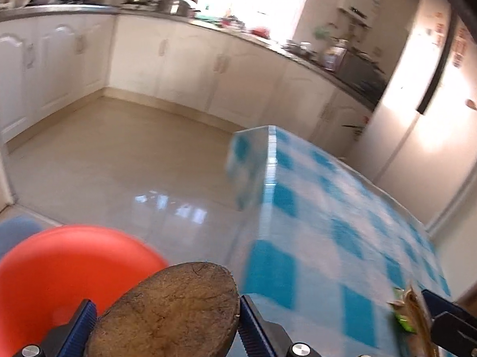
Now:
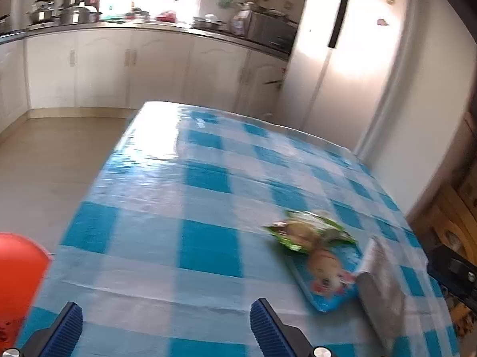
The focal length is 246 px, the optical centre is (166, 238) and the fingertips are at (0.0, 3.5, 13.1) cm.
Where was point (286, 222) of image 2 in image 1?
[404, 301]
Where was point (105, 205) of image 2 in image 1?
[285, 252]
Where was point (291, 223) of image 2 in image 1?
[406, 303]
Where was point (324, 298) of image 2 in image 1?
out of view
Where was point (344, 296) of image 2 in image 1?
out of view
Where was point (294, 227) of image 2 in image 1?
[408, 308]
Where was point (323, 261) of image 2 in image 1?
[415, 340]
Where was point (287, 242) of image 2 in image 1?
[404, 323]
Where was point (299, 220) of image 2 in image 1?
[410, 302]
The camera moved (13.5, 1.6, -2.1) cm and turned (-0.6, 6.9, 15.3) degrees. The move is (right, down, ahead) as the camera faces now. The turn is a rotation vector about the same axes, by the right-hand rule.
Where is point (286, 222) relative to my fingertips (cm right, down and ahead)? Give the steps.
Match in image 1: (404, 301)
Lens distortion: too large to triangulate
Depth ≈ 22.4 cm
Right of the camera ≈ 12.0 cm
Down from the camera ≈ -1.6 cm
Offset = (right, down, depth) - fingertips = (12.0, -1.6, 22.4) - (0.0, 3.5, 13.1) = (12.0, -5.1, 9.3) cm
Between the fingers? no
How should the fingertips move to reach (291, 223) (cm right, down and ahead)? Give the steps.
Match in image 1: (406, 303)
Lens distortion: too large to triangulate
Depth ≈ 22.0 cm
Right of the camera ≈ 12.4 cm
Down from the camera ≈ -1.5 cm
Offset = (right, down, depth) - fingertips = (12.4, -1.5, 22.0) - (0.0, 3.5, 13.1) = (12.4, -5.0, 8.9) cm
Between the fingers? no
